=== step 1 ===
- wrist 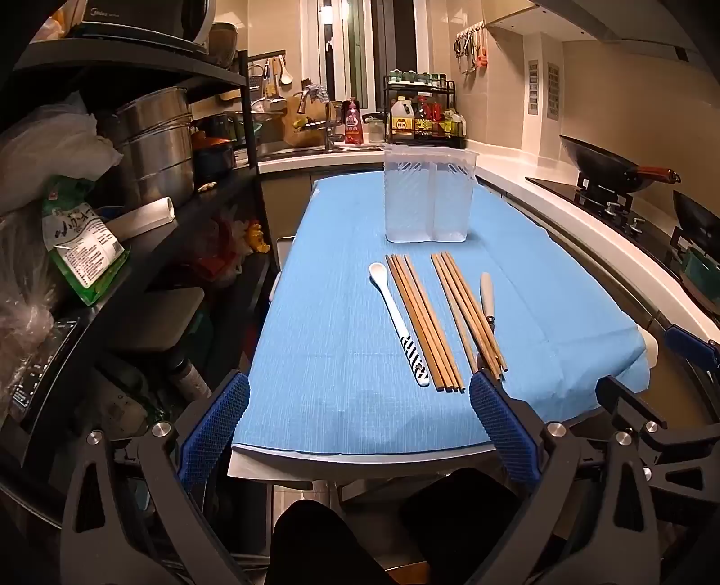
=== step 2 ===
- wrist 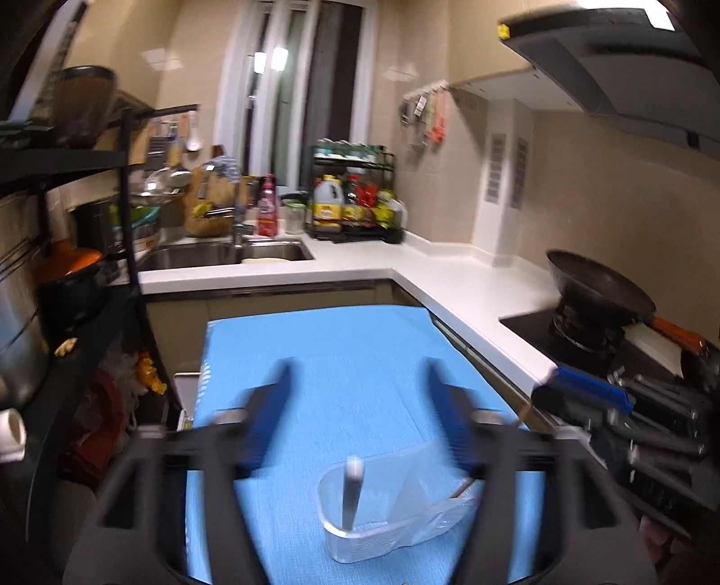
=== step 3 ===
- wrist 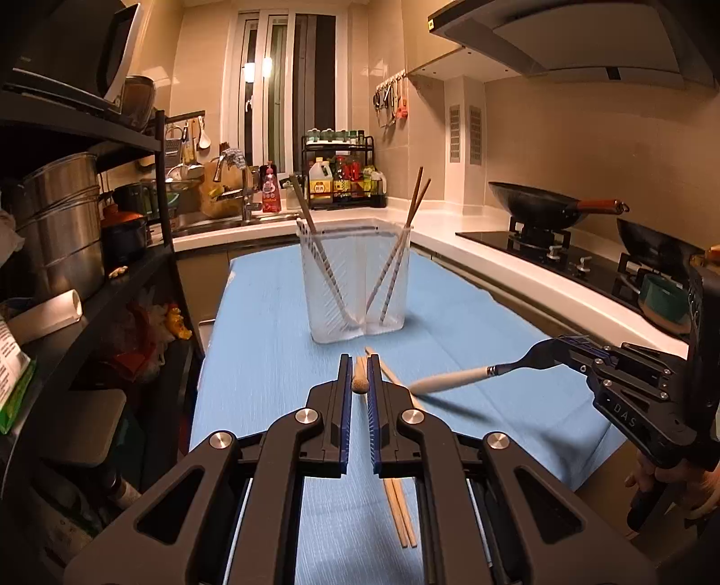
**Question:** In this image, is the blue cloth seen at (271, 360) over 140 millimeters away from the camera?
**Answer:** Yep.

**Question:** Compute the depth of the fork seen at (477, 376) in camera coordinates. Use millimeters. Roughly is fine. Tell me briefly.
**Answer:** About 227 millimeters.

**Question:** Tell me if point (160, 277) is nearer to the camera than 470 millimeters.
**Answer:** Nope.

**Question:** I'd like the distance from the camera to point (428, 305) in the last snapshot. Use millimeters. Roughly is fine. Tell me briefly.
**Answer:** Approximately 483 millimeters.

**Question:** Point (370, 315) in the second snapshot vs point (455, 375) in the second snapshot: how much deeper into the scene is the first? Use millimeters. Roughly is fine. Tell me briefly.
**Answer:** Close to 170 millimeters.

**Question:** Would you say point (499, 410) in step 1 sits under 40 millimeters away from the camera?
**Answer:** Nope.

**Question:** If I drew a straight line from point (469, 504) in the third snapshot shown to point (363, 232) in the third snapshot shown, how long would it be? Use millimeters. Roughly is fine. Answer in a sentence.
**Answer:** That's roughly 321 millimeters.

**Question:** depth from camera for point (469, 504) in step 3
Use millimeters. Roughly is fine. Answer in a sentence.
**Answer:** It's roughly 42 millimeters from the lens.

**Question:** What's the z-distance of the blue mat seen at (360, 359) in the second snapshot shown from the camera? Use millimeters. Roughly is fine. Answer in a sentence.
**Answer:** The depth is 517 millimeters.

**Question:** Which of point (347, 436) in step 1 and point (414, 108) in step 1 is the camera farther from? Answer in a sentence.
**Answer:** My answer is point (414, 108) in step 1.

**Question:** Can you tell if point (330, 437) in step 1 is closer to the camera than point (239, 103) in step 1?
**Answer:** Yep.

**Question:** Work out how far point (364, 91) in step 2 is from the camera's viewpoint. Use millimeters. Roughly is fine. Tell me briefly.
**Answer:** About 1177 millimeters from the camera.

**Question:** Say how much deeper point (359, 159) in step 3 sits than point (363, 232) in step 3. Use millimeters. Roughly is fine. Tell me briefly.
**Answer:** Something like 1135 millimeters.

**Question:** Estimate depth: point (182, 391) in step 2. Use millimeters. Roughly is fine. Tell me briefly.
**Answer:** 779 millimeters or so.

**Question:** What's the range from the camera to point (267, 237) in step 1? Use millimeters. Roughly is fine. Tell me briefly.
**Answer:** 1132 millimeters from the camera.

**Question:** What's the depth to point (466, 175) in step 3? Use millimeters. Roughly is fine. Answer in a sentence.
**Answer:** I'd say 1146 millimeters.

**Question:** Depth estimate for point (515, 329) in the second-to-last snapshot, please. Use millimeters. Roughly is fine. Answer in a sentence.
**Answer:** The camera is 569 millimeters from point (515, 329) in the second-to-last snapshot.

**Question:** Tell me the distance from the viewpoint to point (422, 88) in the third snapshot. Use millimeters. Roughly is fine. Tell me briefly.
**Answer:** 1038 millimeters, roughly.

